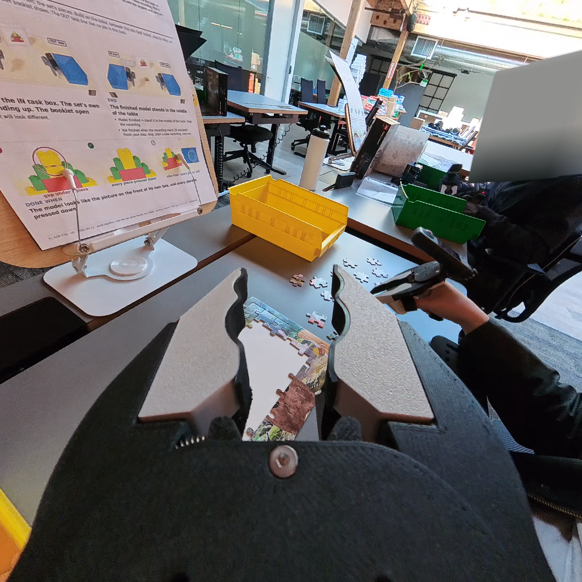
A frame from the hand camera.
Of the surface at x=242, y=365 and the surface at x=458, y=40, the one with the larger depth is the surface at x=458, y=40.
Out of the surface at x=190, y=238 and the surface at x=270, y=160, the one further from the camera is the surface at x=270, y=160.
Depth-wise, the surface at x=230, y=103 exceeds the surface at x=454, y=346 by 161.5 centimetres.
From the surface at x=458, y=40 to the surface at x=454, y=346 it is 742.6 centimetres.
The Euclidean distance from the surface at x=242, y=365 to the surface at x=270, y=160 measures 376.7 centimetres.
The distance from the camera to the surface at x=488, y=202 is 115.8 centimetres.
